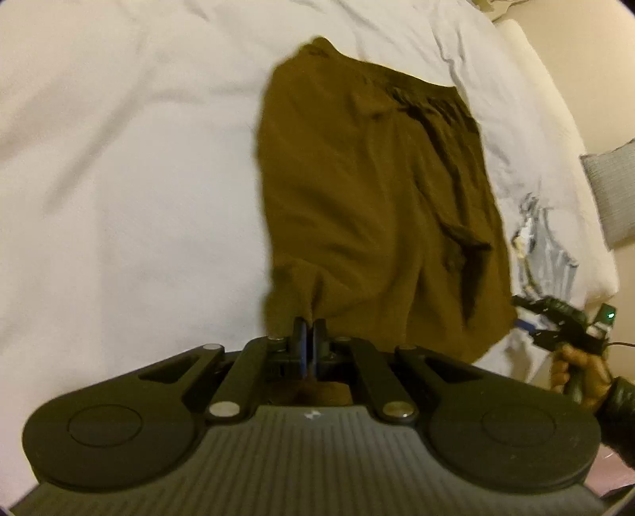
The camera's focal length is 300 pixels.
Can you tell how far the white printed garment at [543, 234] is from the camera?
[A] 55.6 cm [B] 116.6 cm
Answer: [A] 55.6 cm
Estimate how far from the lens the surface at [269, 133] is.
[A] 11.7 cm [B] 53.2 cm [C] 113.4 cm [D] 24.9 cm
Answer: [D] 24.9 cm
Checking: how far is the surface at [165, 176] from my camera right now?
[A] 4.3 cm [B] 9.1 cm [C] 2.0 cm [D] 19.3 cm
Answer: [D] 19.3 cm
